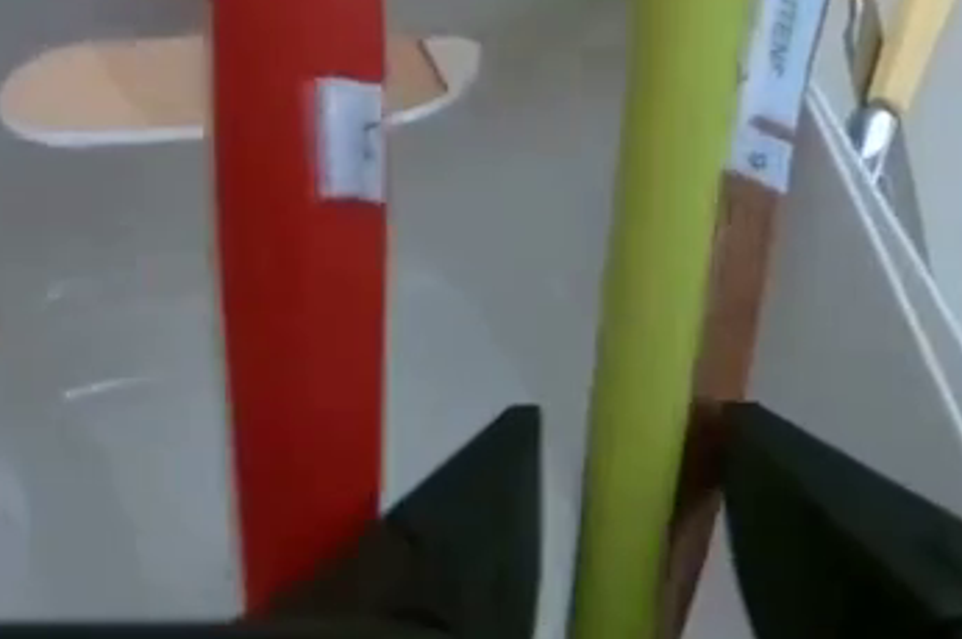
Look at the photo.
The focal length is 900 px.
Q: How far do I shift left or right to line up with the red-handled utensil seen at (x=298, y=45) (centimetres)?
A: Left: 3.1 cm.
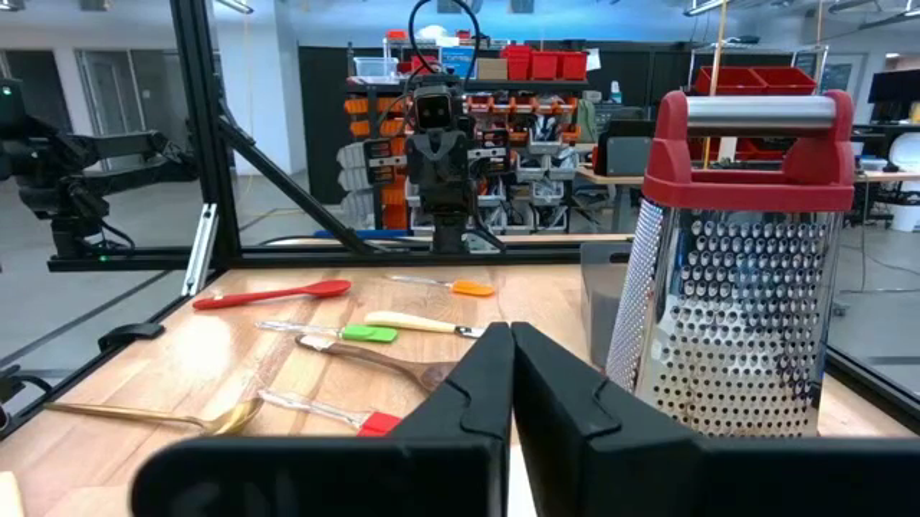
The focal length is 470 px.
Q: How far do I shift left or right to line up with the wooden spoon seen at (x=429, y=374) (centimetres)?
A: Left: 4.4 cm.
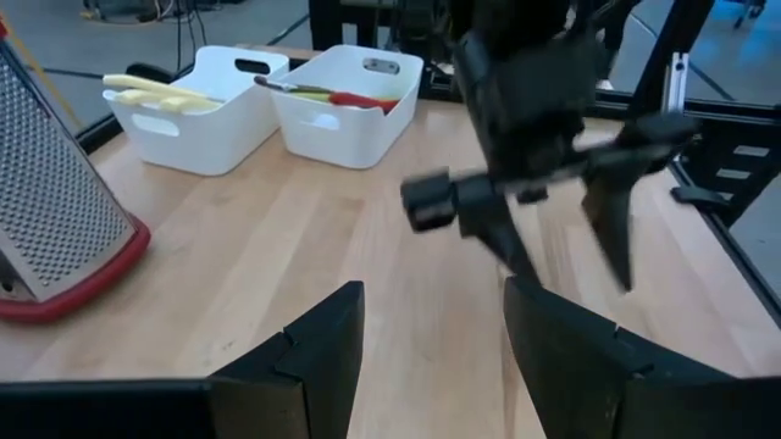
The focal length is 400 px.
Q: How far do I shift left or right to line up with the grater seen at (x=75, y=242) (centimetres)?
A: Left: 24.5 cm.
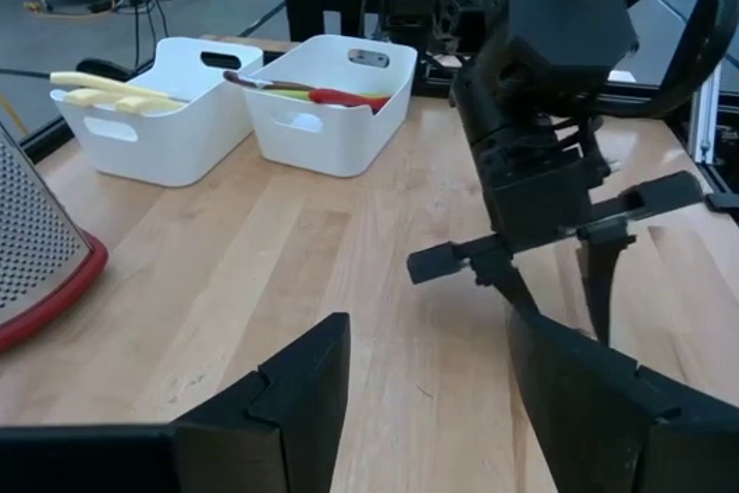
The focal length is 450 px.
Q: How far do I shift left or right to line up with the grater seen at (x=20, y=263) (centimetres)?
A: Left: 24.4 cm.
